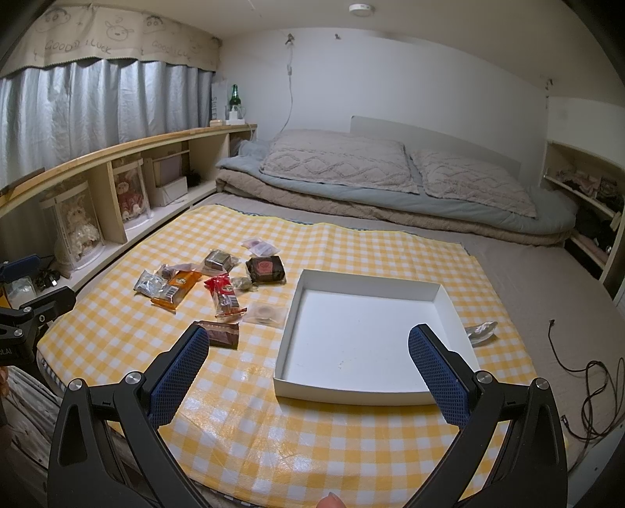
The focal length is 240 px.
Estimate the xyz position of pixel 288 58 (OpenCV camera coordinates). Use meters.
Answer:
(-0.102, -1.110, 1.005)

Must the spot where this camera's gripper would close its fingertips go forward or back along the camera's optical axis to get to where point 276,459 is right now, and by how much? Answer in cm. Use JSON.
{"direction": "forward", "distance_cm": 8.0}

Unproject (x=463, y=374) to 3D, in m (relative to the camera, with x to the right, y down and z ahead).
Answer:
(0.053, 0.040, 0.062)

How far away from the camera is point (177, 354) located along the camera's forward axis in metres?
0.077

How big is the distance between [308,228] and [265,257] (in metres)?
0.240

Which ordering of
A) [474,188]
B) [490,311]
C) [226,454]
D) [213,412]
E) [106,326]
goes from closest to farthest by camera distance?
[226,454] → [213,412] → [106,326] → [490,311] → [474,188]

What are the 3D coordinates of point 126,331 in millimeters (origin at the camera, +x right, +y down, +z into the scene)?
(-319, 132, 325)

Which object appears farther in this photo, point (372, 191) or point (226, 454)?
point (372, 191)

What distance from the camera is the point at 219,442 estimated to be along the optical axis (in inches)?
8.65

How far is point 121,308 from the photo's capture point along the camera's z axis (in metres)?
0.364

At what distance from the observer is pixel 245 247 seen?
628 mm

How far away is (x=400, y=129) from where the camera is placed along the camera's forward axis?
1117 mm

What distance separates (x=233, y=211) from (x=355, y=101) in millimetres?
910

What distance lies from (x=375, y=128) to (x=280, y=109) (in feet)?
1.785

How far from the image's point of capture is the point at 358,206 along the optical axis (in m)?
0.921

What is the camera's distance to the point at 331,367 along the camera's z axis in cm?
34.2

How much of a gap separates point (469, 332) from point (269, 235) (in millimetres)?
578

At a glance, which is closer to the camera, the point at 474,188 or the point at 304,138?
the point at 474,188

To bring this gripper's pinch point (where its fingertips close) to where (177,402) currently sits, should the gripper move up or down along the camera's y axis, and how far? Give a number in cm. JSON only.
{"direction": "down", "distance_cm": 1.8}

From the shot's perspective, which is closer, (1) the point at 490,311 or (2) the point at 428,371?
(2) the point at 428,371

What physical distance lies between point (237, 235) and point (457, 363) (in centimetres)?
67.2

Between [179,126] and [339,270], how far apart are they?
1.119 m

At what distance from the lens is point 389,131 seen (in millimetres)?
1138

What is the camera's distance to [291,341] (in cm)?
37.9

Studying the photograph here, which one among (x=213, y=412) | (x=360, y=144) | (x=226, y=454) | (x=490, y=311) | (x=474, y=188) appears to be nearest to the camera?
(x=226, y=454)

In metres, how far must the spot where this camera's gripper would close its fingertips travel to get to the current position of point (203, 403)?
0.256

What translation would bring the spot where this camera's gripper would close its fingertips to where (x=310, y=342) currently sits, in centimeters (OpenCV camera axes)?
(0.5, 10.5, 25.4)
